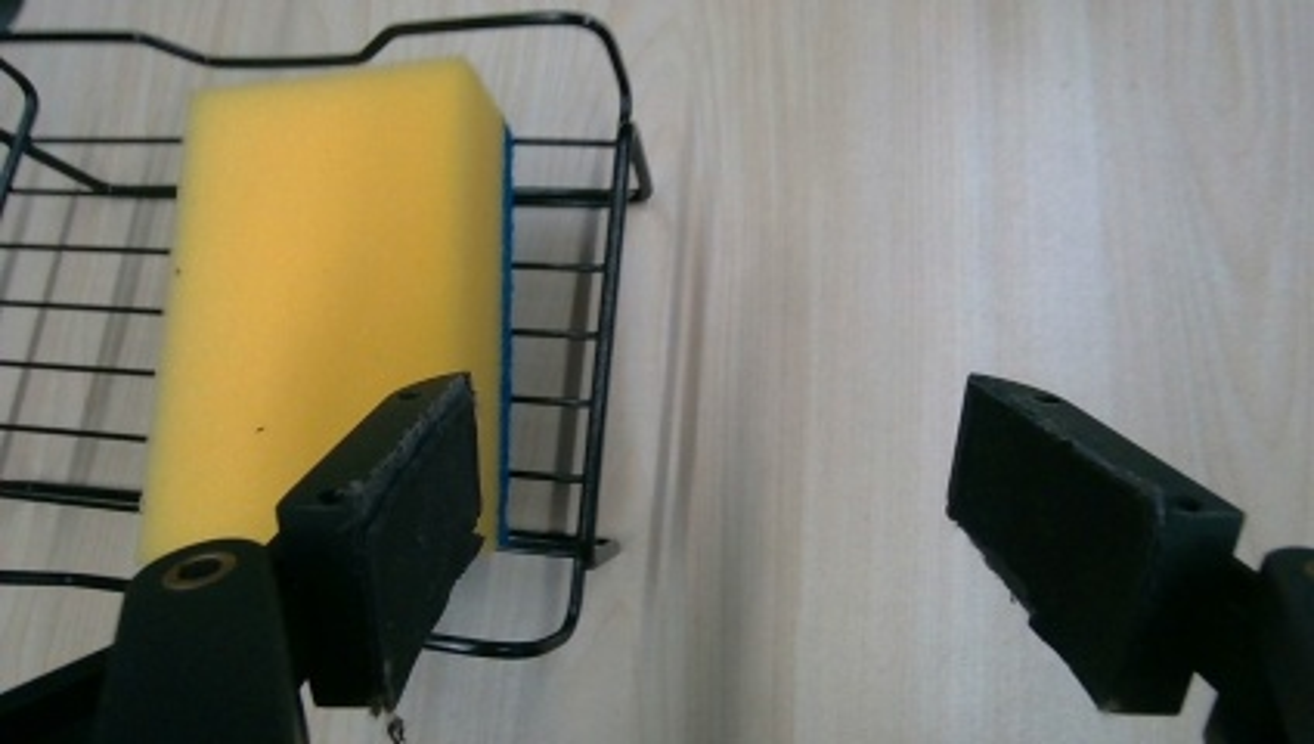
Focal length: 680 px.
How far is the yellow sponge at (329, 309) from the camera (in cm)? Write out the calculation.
Physical size ≈ 7.5 cm
Opposite edges: (169, 307), (504, 313)
Apparent size = √((504 - 169)² + (313 - 307)²) = 335 px
Distance from the camera = focal length · physical size / apparent size = 680 · 7.5 / 335 = 15.2 cm
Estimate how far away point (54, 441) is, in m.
0.22
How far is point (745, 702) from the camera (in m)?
0.18
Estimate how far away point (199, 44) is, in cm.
24.3
